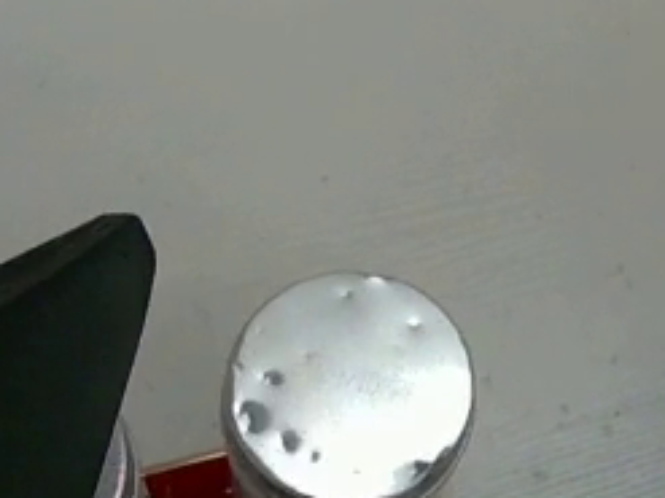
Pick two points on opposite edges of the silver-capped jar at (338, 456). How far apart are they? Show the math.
Actual span ~ 5.1 cm
Edge pixels: (230, 456), (459, 456)
Span in pixels = 459 - 230 = 229 px
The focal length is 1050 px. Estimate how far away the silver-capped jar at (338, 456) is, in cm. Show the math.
Depth = focal length * actual span / span in pixels = 1050 * 5.1 / 229 = 23.4 cm
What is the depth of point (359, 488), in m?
0.228
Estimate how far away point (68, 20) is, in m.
0.478
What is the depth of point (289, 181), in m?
0.446
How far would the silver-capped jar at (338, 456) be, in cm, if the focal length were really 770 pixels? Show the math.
Depth = focal length * actual span / span in pixels = 770 * 5.1 / 229 = 17.1 cm
